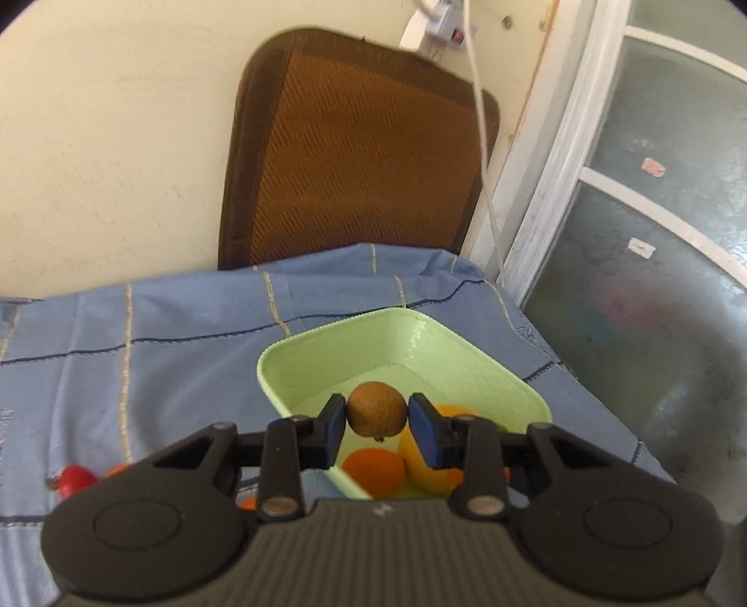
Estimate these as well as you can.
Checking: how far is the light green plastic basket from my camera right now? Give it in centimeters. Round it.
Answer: 32 centimetres
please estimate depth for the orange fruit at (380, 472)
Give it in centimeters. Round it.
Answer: 18 centimetres
